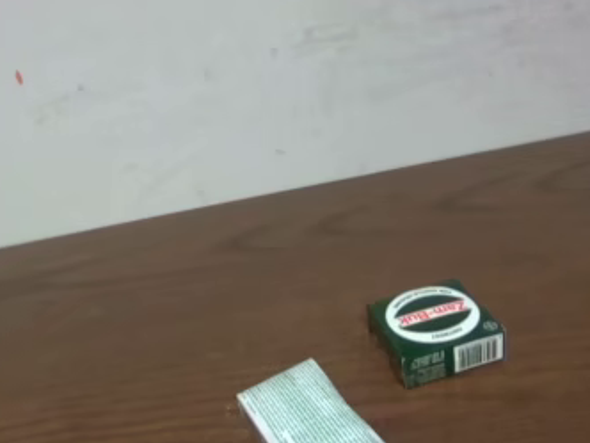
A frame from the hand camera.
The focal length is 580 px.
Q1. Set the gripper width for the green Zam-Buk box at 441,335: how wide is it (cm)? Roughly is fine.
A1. 6

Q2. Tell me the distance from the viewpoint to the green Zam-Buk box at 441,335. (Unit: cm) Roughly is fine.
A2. 34

